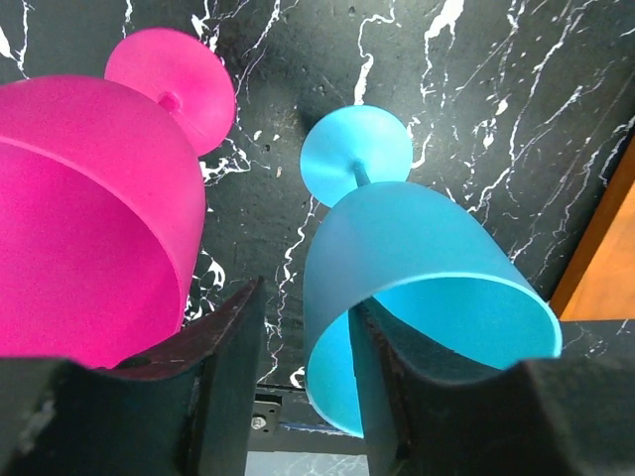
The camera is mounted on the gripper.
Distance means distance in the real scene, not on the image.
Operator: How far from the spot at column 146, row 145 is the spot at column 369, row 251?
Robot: Looks like 6.8 cm.
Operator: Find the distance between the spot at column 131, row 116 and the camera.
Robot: Approximately 10.6 cm.
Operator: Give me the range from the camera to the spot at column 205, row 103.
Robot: 22.7 cm from the camera.
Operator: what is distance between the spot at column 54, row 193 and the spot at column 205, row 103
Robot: That's roughly 10.9 cm.
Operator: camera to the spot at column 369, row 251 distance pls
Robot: I'd estimate 11.4 cm.
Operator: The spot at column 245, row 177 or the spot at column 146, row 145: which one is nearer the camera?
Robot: The spot at column 146, row 145 is nearer.
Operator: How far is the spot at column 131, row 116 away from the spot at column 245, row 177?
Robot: Around 15.3 cm, point to point.
